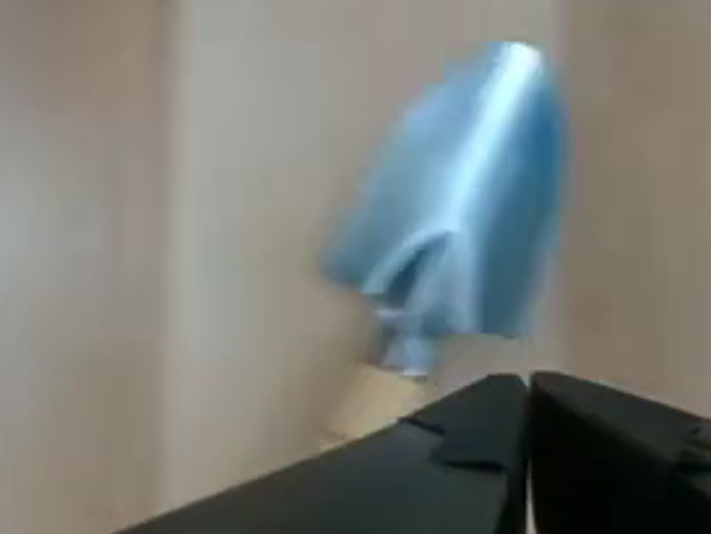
Question: Find the depth of the spot at pixel [251, 35]. Use centimetres.
Answer: 19.3 centimeters.

Question: Find the depth of the silver trowel located at [451, 209]. Use centimetres.
Answer: 18.9 centimeters.

Question: Find the depth of the spot at pixel [84, 350]. Use centimetres.
Answer: 18.7 centimeters.

Question: Find the depth of the spot at pixel [485, 110]. Use centimetres.
Answer: 19.5 centimeters.

Question: Find the depth of the spot at pixel [623, 243]. Use centimetres.
Answer: 19.9 centimeters.

